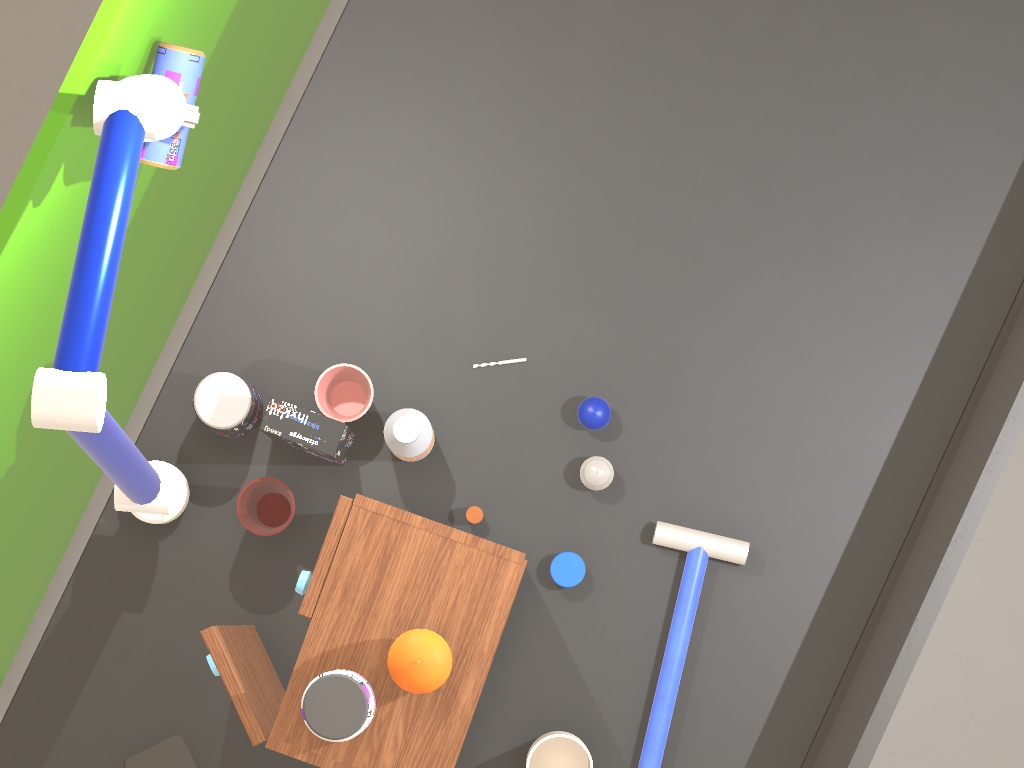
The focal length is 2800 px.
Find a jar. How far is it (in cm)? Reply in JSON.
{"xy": [228, 404], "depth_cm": 315.2}
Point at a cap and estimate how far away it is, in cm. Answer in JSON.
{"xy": [474, 515], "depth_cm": 325.0}
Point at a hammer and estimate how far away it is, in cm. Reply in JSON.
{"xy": [682, 623], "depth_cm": 323.9}
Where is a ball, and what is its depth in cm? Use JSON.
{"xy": [594, 413], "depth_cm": 324.5}
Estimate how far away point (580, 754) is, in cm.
324.7
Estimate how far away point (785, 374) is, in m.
3.289
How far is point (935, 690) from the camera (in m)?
4.044
